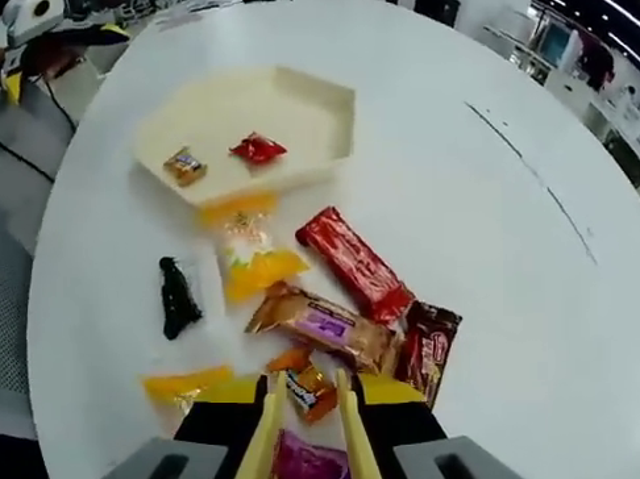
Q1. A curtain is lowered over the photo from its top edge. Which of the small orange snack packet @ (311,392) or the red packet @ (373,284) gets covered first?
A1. The red packet

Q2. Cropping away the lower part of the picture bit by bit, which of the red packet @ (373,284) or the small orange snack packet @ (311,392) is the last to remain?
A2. The red packet

